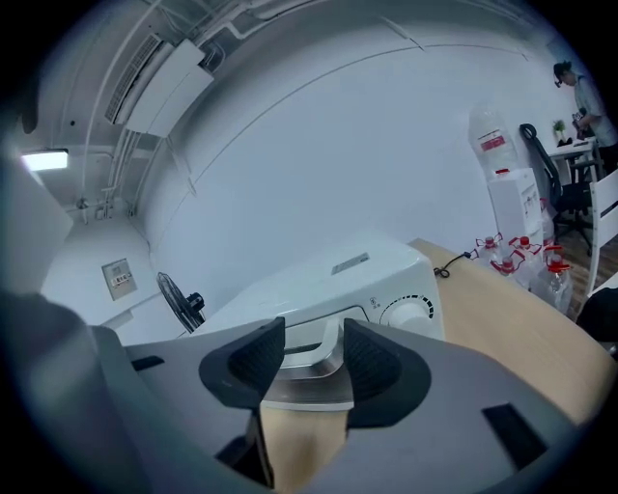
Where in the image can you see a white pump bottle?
Not in view.
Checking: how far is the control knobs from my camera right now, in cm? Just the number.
10.5
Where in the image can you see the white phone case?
No white phone case visible.
